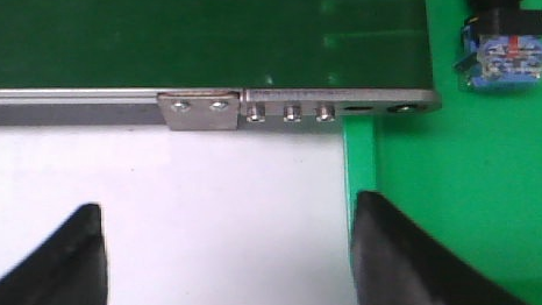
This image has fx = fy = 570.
Is the gripper more to the left than the bright green tray located at x=496, y=174 is? (yes/no)
yes
tcp to the bright green tray located at x=496, y=174 along the approach axis, how far
Roughly is fine.
156 mm
